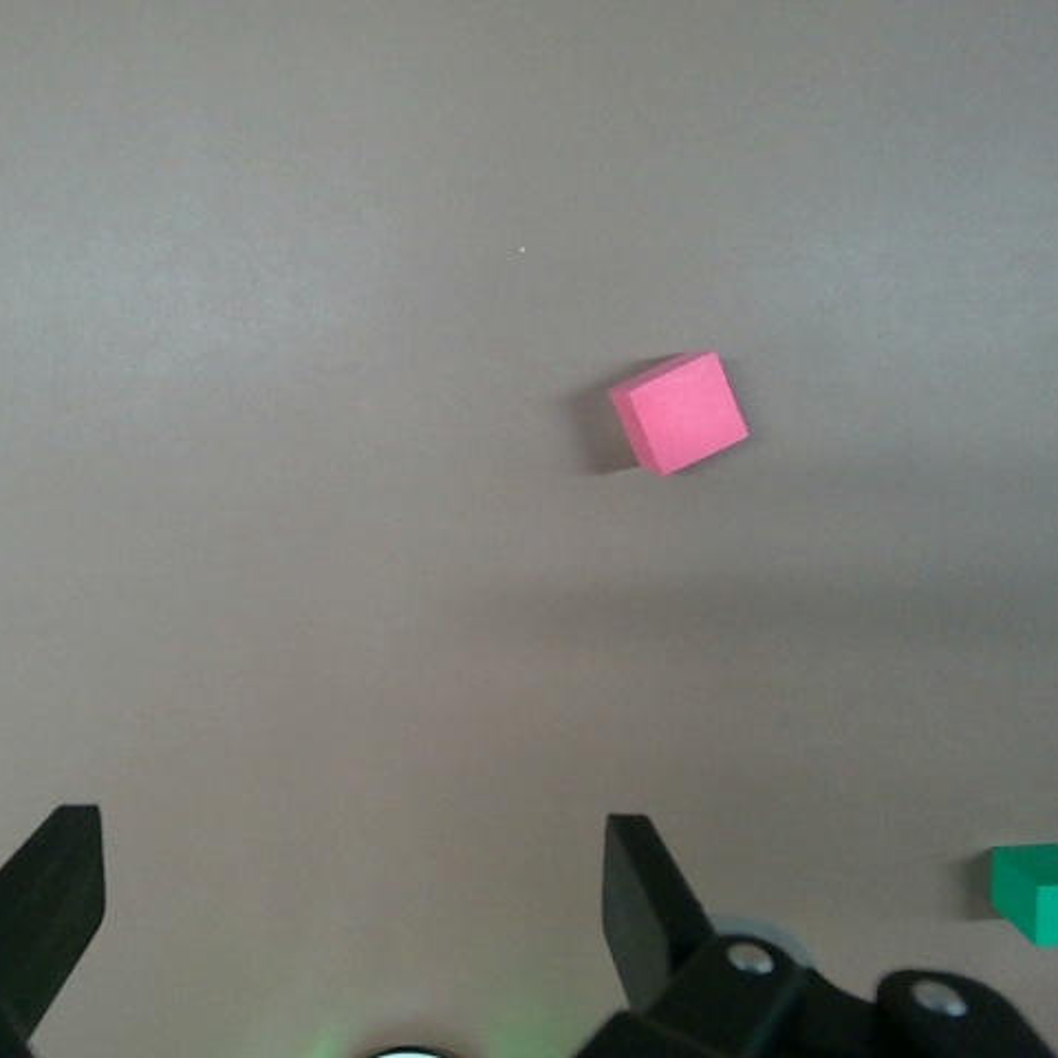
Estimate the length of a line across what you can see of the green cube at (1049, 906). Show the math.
Physical size ≈ 7.1 cm
Endpoints: (1049, 845), (1049, 946)
Apparent size = 946 - 845 = 101 px
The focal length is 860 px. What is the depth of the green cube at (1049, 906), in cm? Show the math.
Distance from the camera = focal length * physical size / apparent size = 860 * 7.1 / 101 = 60.5 cm
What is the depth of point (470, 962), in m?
0.684
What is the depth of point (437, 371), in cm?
59.4
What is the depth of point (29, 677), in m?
0.649
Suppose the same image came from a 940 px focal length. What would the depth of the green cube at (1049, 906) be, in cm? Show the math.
Distance from the camera = focal length * physical size / apparent size = 940 * 7.1 / 101 = 66.1 cm
